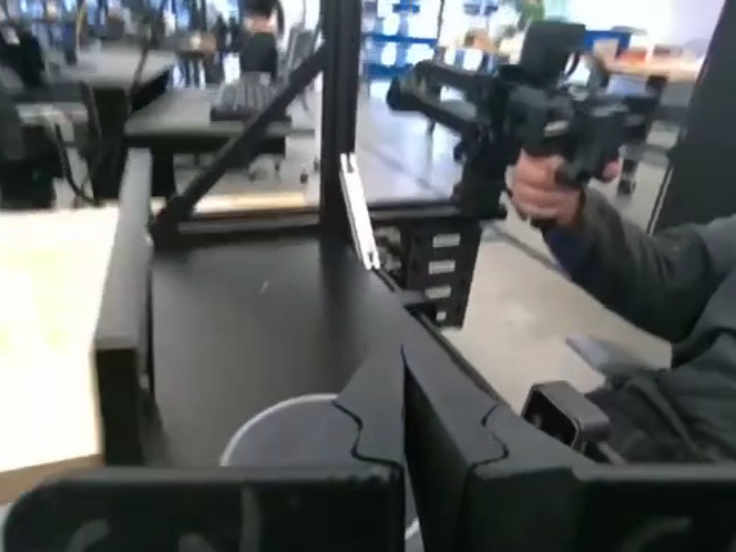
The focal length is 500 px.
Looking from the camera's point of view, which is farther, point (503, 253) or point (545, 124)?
point (503, 253)

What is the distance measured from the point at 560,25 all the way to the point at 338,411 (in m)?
0.648

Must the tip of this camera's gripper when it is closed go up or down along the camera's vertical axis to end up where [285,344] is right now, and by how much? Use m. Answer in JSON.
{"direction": "down", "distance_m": 0.039}

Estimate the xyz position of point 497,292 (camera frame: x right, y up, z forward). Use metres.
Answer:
(0.578, -0.073, 2.243)

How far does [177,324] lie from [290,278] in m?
0.135

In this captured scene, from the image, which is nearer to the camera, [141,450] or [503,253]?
[141,450]

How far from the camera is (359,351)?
1.388 ft

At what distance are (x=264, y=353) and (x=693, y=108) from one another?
87.77 inches

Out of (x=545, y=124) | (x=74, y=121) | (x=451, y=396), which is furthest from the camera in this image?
(x=545, y=124)

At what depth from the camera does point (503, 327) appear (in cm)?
197.3

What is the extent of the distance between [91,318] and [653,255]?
0.794 metres

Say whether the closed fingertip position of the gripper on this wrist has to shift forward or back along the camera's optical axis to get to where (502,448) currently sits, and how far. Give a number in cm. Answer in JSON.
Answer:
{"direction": "back", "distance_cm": 4.8}

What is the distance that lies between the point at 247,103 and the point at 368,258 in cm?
60.8

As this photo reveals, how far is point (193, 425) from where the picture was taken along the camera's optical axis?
0.334 m

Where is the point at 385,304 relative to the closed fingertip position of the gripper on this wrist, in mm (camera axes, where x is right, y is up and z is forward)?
(10, -8, 387)

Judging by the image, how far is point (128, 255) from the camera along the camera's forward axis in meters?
0.158

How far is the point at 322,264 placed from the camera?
0.572 metres

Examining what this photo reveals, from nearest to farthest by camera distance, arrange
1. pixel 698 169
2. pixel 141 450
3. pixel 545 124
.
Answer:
pixel 141 450
pixel 545 124
pixel 698 169

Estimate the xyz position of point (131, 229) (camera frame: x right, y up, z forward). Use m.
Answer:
(-0.085, 0.017, 0.174)

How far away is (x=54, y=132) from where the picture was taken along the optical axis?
39.9 centimetres

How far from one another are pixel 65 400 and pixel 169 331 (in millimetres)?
298

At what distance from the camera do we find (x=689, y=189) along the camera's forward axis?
2.068 metres

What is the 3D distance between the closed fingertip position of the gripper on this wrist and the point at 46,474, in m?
0.099

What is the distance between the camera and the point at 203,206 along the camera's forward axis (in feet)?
2.207

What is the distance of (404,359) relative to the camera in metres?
0.095

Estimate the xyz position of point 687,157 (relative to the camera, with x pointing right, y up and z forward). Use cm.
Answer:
(130.6, 48.6, 205.2)
